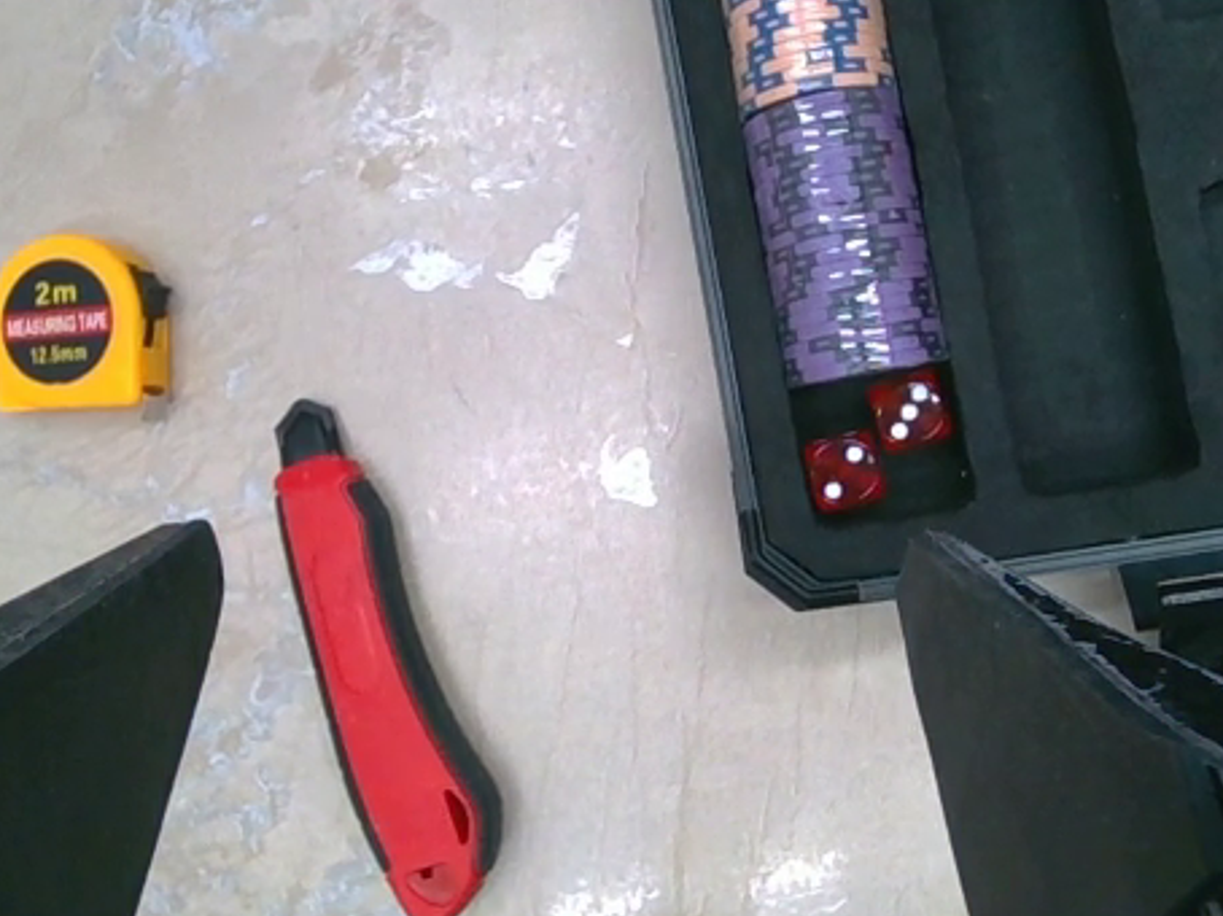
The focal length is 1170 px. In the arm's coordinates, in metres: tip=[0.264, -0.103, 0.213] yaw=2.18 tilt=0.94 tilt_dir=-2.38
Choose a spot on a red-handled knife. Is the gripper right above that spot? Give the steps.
Red-handled knife: pixel (421, 790)
Where the gripper would land: (729, 501)
Error right in the image ≈ -0.088 m
Error up in the image ≈ -0.085 m
Image right, in the arm's axes = (cos(yaw), sin(yaw)) = (cos(2.18), sin(2.18)) = (-0.572, 0.820)
Image up, in the arm's axes = (-sin(yaw), cos(yaw)) = (-0.820, -0.572)
Move = error right × image right + error up × image up = -0.088 × (-0.572, 0.820) + (-0.085) × (-0.820, -0.572) = (0.120, -0.024) m
Target = tip + move = (0.264, -0.103) + (0.120, -0.024) = (0.384, -0.127) m
Distance to move = √(0.120² + (-0.024)²) = 0.122 m
Lined up (within 0.02 m)? 0.122 ≥ 0.02, so no
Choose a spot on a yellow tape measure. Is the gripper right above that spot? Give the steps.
Yellow tape measure: pixel (82, 300)
Where the gripper would land: (729, 501)
Error right in the image ≈ -0.202 m
Error up in the image ≈ 0.062 m
Image right, in the arm's axes = (cos(yaw), sin(yaw)) = (cos(2.18), sin(2.18)) = (-0.572, 0.820)
Image up, in the arm's axes = (-sin(yaw), cos(yaw)) = (-0.820, -0.572)
Move = error right × image right + error up × image up = -0.202 × (-0.572, 0.820) + 0.062 × (-0.820, -0.572) = (0.065, -0.201) m
Target = tip + move = (0.264, -0.103) + (0.065, -0.201) = (0.329, -0.304) m
Distance to move = √(0.065² + (-0.201)²) = 0.211 m
Lined up (within 0.02 m)? 0.211 ≥ 0.02, so no
